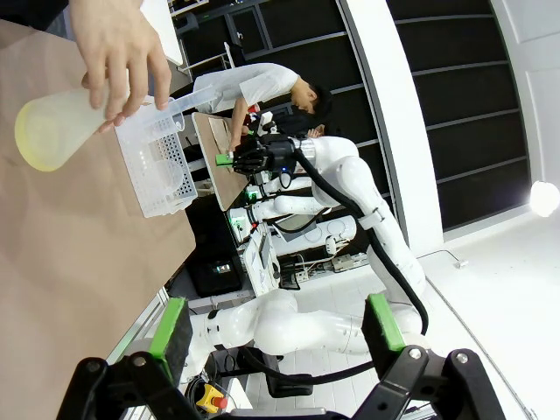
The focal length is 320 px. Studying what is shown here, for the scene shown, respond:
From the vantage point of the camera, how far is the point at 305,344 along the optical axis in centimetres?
73.8

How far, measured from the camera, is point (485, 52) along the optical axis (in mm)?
3991

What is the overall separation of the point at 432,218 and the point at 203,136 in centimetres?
412.7

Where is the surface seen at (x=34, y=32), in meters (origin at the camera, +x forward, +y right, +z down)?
(0.376, -0.444, -0.331)

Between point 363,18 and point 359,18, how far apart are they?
2.73 inches

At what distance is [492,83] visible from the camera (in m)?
4.130

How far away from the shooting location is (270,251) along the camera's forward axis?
8.742 feet

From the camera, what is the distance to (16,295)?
0.291 m

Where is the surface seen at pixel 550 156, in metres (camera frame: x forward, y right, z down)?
(3.674, 4.377, -0.950)

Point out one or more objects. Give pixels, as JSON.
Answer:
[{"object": "flask", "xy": [61, 123]}]

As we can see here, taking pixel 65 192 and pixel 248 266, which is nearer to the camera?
pixel 65 192

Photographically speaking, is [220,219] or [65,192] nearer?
[65,192]

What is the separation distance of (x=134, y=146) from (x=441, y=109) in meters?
4.927

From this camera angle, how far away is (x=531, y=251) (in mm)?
3528

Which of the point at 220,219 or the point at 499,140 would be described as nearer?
the point at 220,219

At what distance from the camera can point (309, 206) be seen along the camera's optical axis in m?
1.905

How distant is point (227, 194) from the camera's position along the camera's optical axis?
77.00 inches

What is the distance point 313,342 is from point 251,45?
4.944 m
